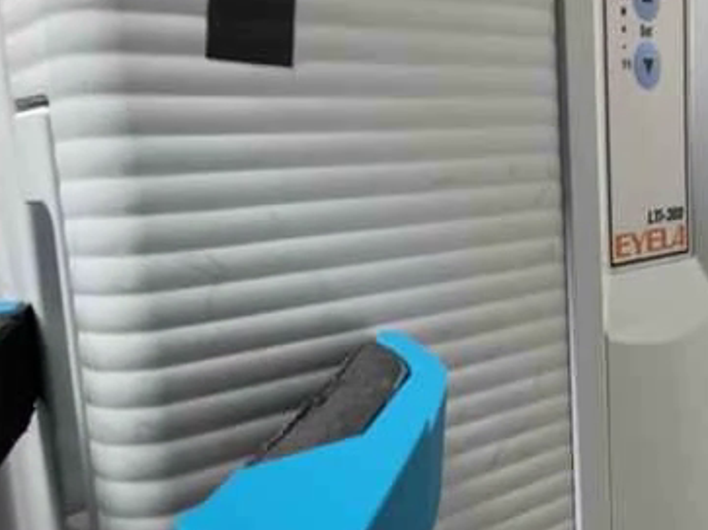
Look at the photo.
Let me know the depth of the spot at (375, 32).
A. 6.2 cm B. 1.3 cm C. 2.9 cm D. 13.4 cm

D. 13.4 cm

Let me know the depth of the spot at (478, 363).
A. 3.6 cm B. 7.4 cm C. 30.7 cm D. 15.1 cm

D. 15.1 cm

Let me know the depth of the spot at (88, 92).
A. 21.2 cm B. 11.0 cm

B. 11.0 cm

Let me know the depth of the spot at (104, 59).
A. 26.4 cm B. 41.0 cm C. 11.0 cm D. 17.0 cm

C. 11.0 cm

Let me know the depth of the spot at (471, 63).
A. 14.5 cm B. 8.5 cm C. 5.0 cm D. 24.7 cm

A. 14.5 cm

